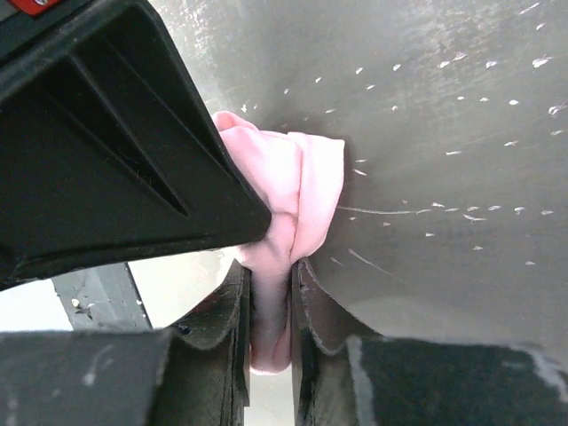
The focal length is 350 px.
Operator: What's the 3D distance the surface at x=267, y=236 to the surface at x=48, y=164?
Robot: Approx. 70 mm.
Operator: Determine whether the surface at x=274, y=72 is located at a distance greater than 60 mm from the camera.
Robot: Yep.
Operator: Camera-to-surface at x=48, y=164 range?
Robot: Approx. 72 mm.
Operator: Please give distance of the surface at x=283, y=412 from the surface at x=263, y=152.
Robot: Approx. 155 mm.
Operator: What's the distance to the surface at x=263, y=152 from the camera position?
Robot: Approx. 120 mm.
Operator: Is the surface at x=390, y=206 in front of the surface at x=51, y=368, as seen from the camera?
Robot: Nope.
